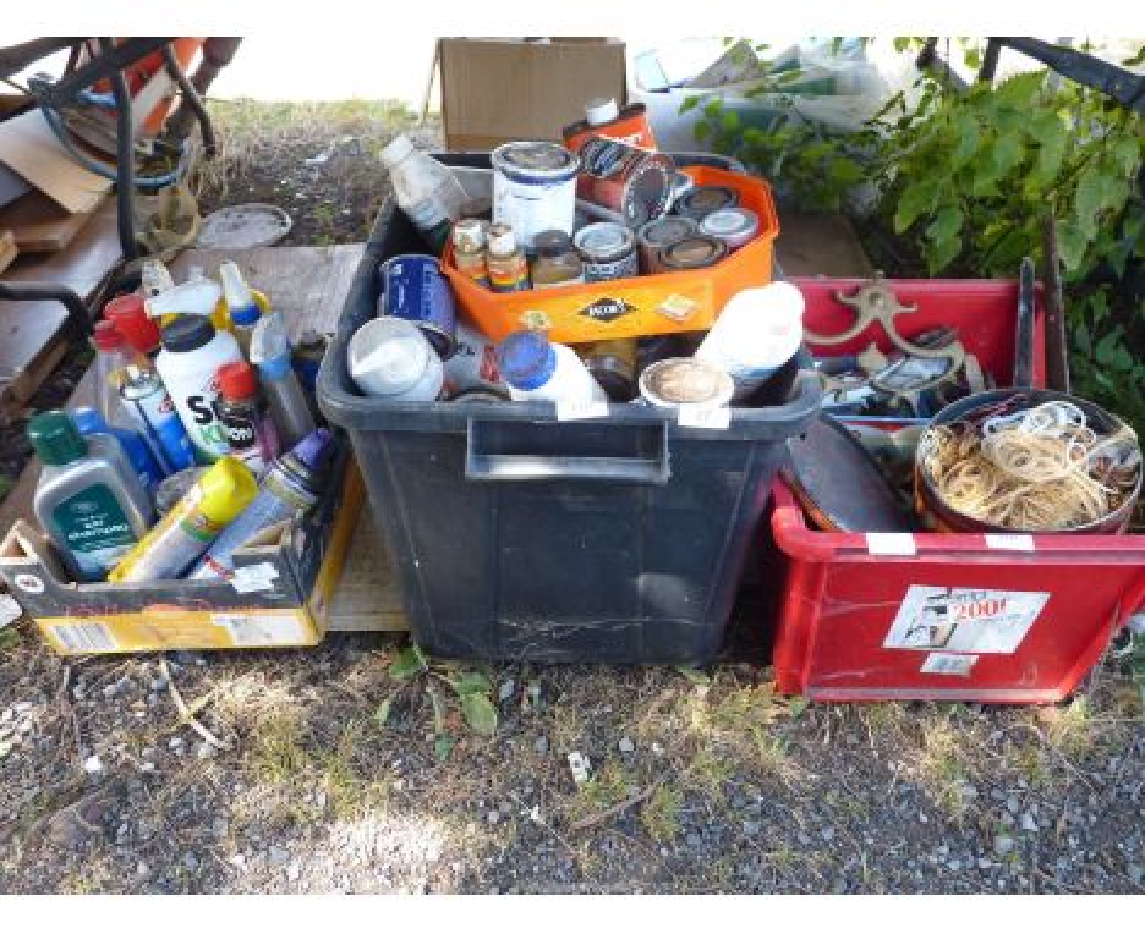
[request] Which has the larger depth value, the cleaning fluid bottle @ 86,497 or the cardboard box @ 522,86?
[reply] Between the cleaning fluid bottle @ 86,497 and the cardboard box @ 522,86, the one lying at greater depth is the cardboard box.
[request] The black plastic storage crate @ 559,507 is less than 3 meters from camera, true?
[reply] yes
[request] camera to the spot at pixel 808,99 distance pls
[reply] By my estimate, the spot at pixel 808,99 is 1.98 meters from the camera.
